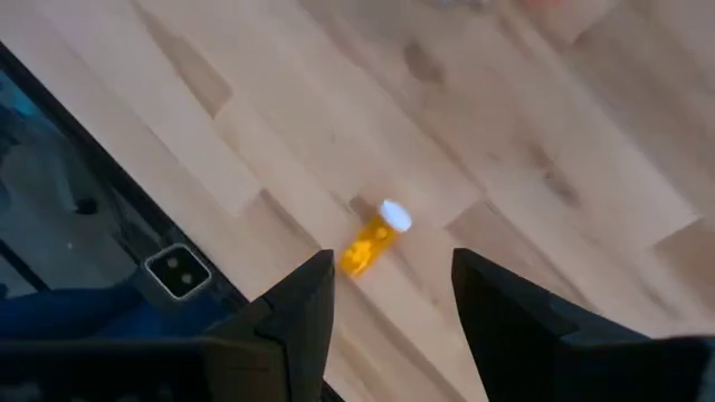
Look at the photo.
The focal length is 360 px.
Q: What is the depth value of the surface at column 278, row 310?
A: 0.067 m
Q: In terms of depth, which comes first from the camera: the surface at column 247, row 235 or the surface at column 540, row 232?
A: the surface at column 540, row 232
Q: I'm wondering how far the surface at column 278, row 310 is from the surface at column 656, row 269.
A: 0.287 m
Q: Checking: how far is the surface at column 559, row 202 from my camera right now?
A: 0.255 m
Q: What is the distance between the camera and the surface at column 149, row 137?
A: 0.321 m
Q: What's the distance between the surface at column 625, row 233 and the surface at column 247, row 235?
A: 0.294 m
